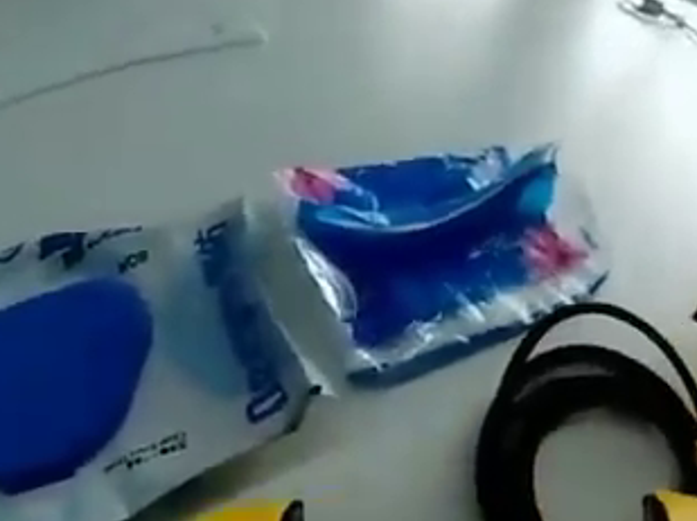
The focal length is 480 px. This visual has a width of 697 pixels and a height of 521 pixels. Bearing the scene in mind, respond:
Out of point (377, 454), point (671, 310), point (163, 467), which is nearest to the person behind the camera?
point (163, 467)

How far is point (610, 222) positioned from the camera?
24.3cm

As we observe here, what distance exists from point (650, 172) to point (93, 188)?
35.4cm

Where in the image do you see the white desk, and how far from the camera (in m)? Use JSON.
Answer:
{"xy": [368, 62], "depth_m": 0.339}

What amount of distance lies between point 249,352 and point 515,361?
95 millimetres

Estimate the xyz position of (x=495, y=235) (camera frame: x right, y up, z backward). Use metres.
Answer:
(0.066, 0.012, -0.209)

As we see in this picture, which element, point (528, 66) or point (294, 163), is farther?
point (528, 66)

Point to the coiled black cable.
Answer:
(594, 479)

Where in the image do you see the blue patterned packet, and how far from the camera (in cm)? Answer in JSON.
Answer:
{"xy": [447, 242], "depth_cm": 19.5}

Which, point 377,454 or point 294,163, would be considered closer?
point 377,454

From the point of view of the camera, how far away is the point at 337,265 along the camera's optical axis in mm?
175

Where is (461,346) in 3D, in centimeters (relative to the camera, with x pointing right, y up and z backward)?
(4.4, -3.3, -18.0)

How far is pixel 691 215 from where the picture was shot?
0.262m

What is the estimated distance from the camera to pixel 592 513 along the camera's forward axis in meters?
0.135

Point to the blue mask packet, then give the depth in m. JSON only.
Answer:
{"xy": [64, 389], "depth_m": 0.143}

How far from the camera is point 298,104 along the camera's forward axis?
0.288 m

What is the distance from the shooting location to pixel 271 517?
3.90 inches

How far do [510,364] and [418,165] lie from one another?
0.392 ft

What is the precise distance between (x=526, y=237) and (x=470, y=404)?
0.091 meters

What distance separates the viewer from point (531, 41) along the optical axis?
42.9 cm

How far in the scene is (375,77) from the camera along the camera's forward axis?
322mm
